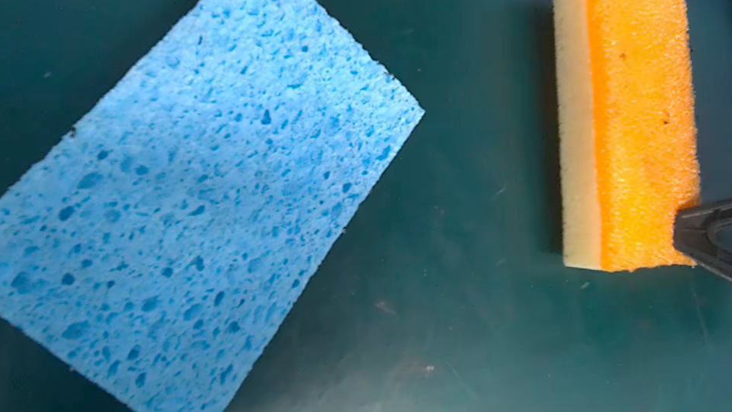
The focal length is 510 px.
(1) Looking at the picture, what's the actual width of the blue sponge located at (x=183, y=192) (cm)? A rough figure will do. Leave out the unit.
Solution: 7
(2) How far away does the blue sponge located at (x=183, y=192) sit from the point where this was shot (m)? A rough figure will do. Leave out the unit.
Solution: 0.14
